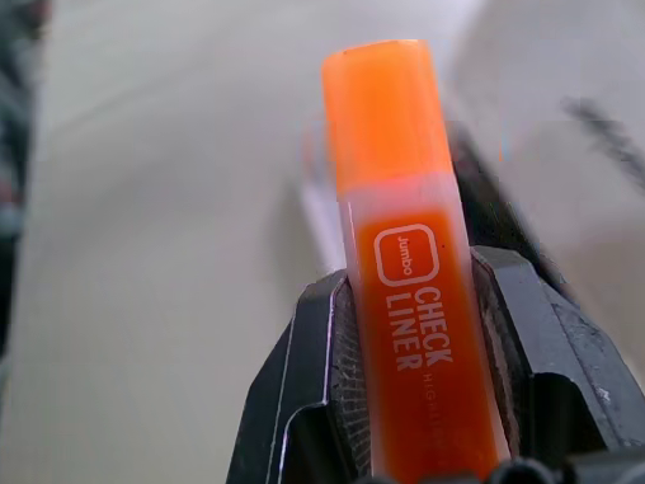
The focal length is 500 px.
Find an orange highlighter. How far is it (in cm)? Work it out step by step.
Pixel: (434, 418)
Opposite edges: (348, 272), (469, 254)
Size in pixels = sqrt((469 - 348)^2 + (272 - 254)^2) = 122 px
Actual size: about 2.3 cm
Distance from the camera = focal length * actual size / size in pixels = 500 * 2.3 / 122 = 9.4 cm
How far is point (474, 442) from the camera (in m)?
0.086
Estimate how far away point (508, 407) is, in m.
0.073
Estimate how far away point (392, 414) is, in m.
0.088
